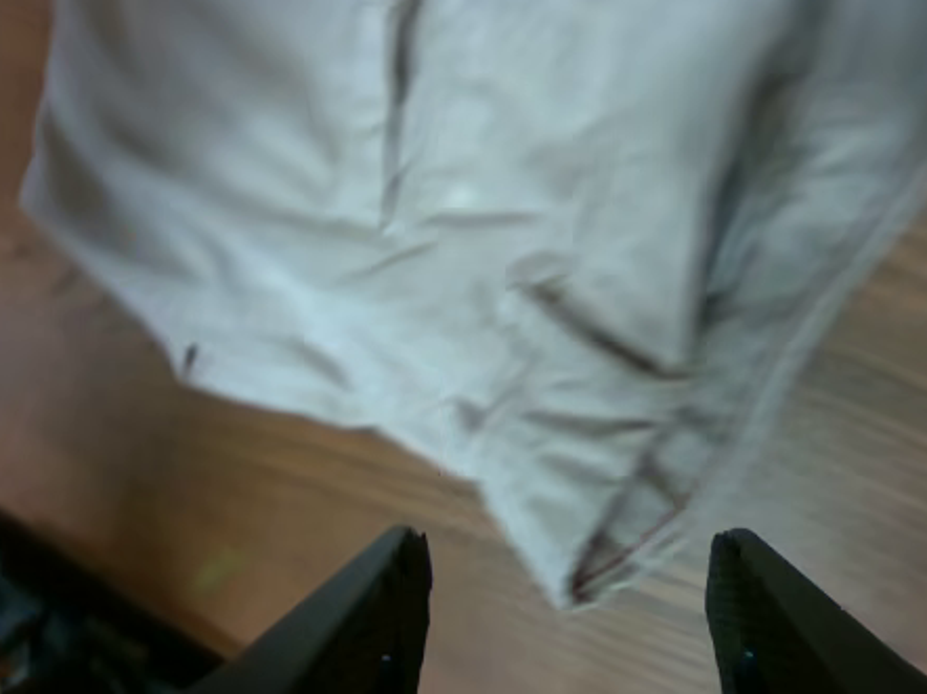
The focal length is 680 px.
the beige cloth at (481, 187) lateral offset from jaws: Left 0.030 metres.
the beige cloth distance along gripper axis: 0.156 metres.
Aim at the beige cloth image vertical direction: Up.
